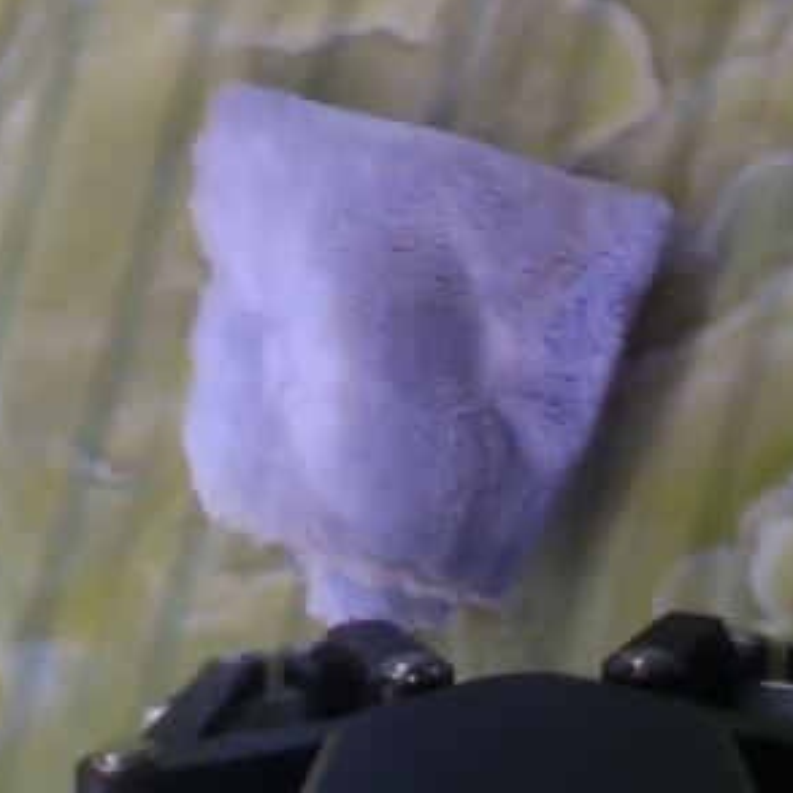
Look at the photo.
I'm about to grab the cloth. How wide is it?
approx. 12.9cm
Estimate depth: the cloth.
approx. 36.0cm
